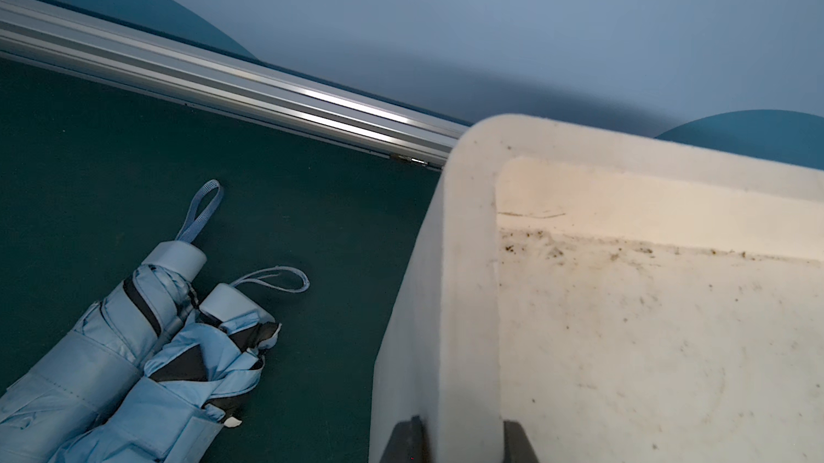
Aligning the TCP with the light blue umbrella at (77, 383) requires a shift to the left.
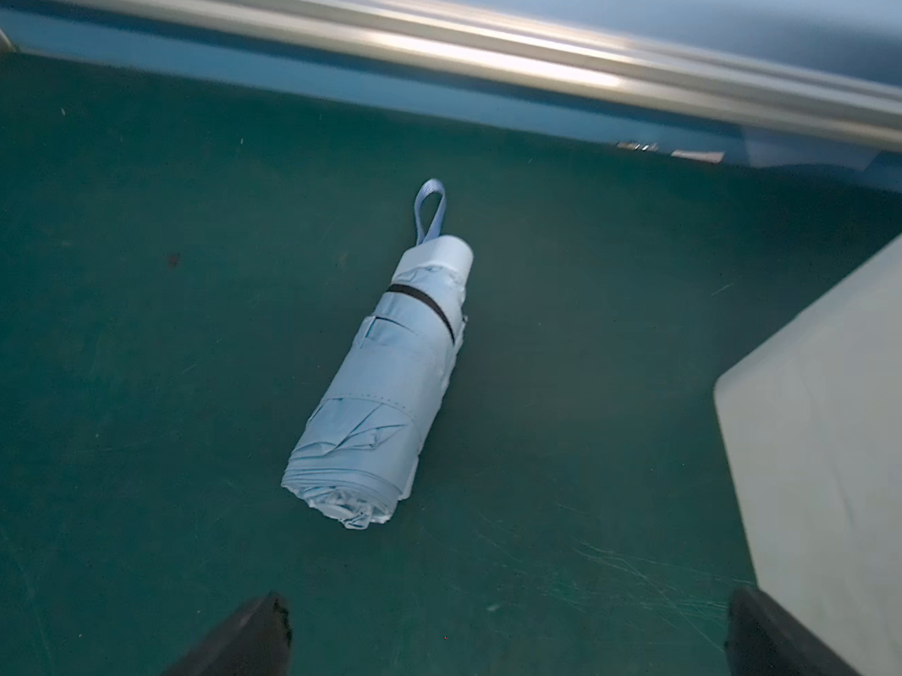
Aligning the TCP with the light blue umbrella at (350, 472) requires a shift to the left.
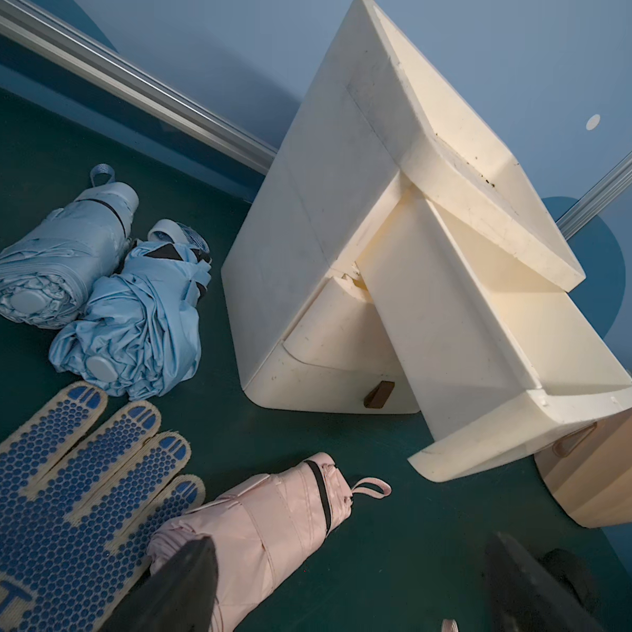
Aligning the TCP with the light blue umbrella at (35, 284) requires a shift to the left.
